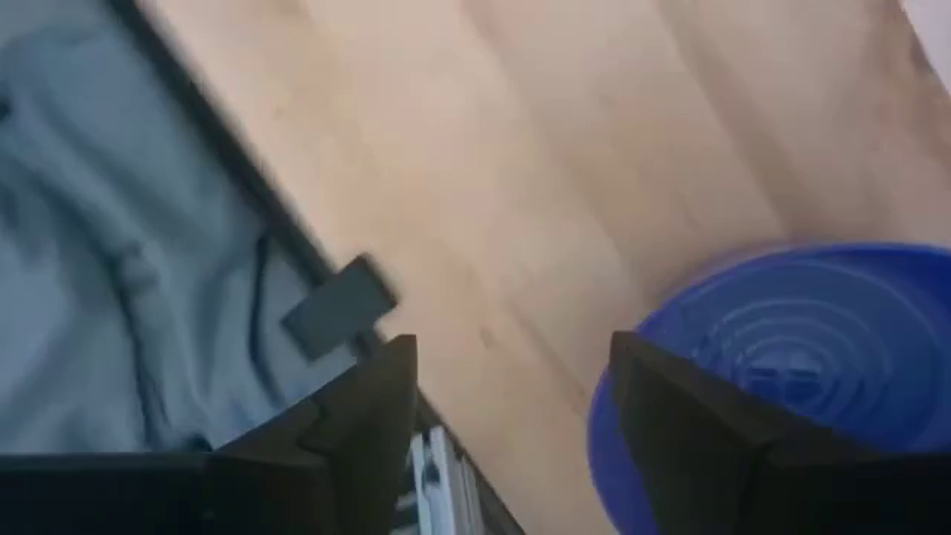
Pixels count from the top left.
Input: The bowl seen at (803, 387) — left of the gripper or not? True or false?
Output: false
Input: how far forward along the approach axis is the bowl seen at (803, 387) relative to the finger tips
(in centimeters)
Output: 3cm
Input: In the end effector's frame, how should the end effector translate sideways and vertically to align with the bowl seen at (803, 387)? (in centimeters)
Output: right: 9cm; down: 3cm
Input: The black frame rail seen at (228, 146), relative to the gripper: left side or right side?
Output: left
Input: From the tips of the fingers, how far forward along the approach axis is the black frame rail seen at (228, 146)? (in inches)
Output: 4in
